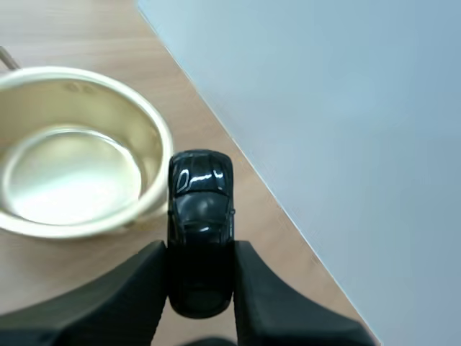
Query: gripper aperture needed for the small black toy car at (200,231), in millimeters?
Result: 26mm
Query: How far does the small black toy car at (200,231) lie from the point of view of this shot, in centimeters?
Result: 10.4cm
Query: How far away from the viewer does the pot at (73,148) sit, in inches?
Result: 11.3in
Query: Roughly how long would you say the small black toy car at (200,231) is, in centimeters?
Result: 6.7cm
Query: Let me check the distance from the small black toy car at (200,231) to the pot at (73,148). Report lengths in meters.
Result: 0.244m
